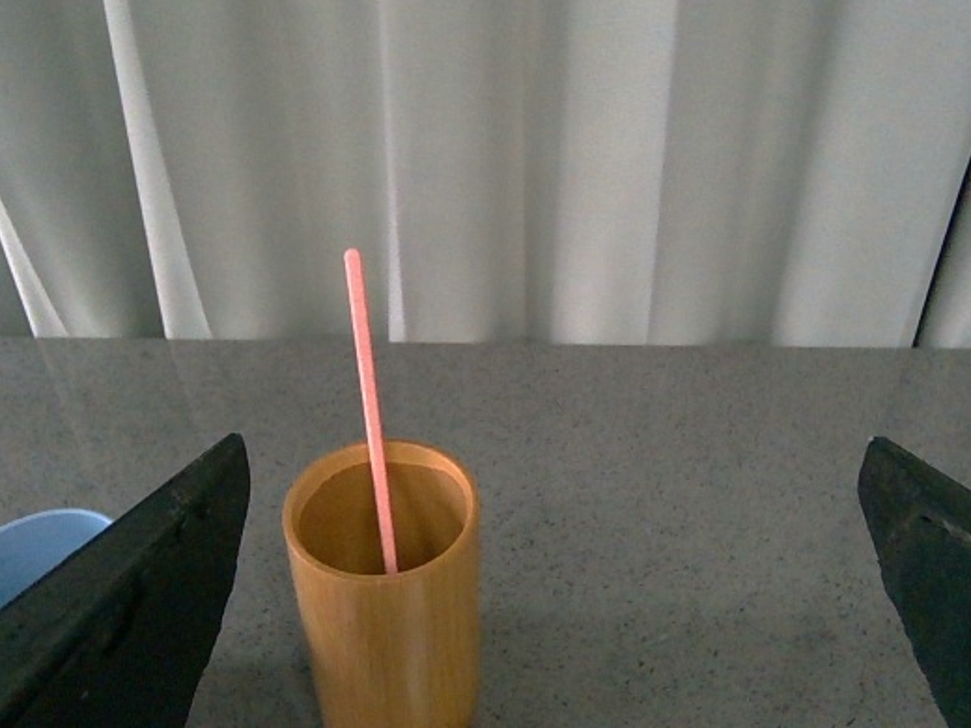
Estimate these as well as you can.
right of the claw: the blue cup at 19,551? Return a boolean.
false
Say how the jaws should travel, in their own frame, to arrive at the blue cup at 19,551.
21.8cm to the left, 20.2cm down and 15.4cm forward
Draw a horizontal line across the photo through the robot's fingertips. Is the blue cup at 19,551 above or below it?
below
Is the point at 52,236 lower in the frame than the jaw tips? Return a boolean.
false
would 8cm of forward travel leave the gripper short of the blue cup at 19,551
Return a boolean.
true
